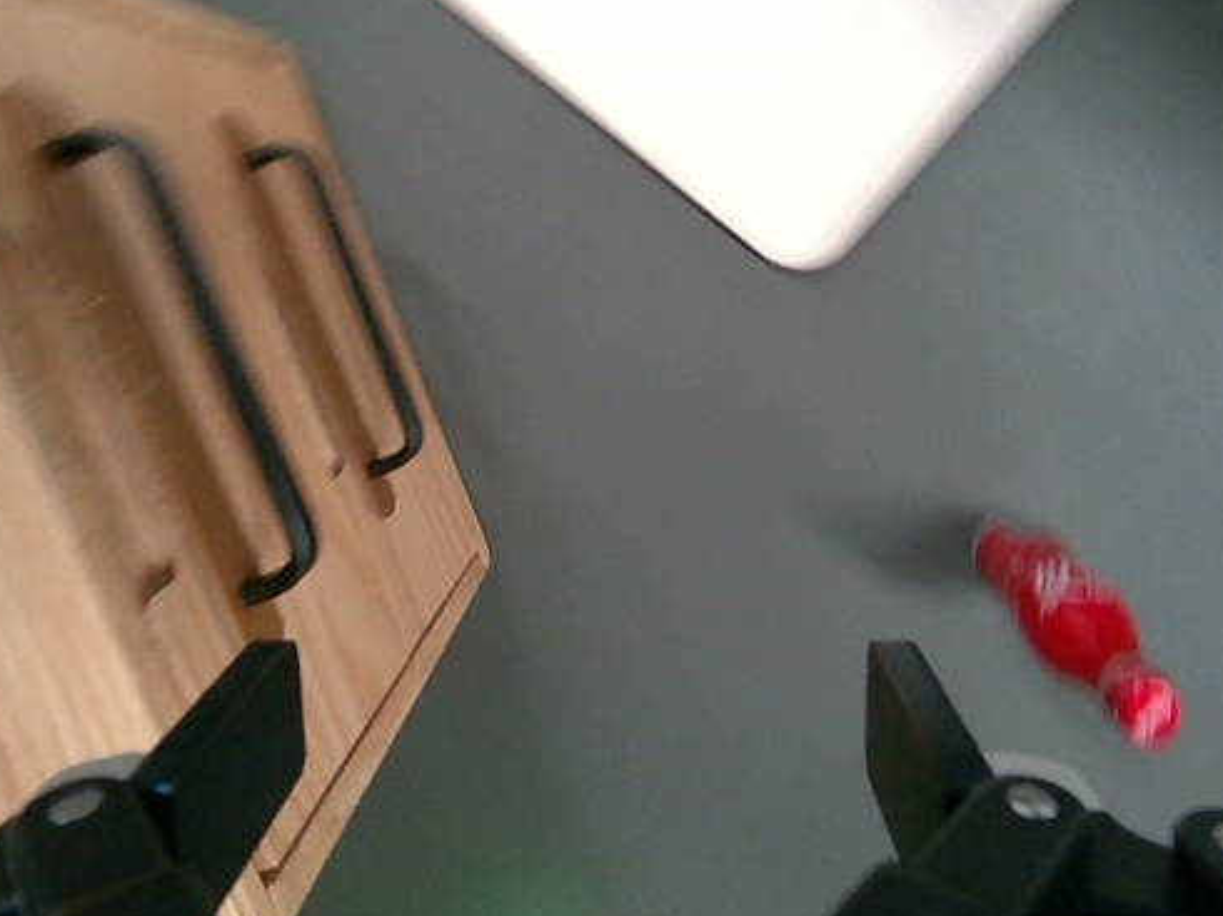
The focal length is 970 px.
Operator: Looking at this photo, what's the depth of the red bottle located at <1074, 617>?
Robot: 49.1 centimetres.
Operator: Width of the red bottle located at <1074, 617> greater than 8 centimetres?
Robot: No.
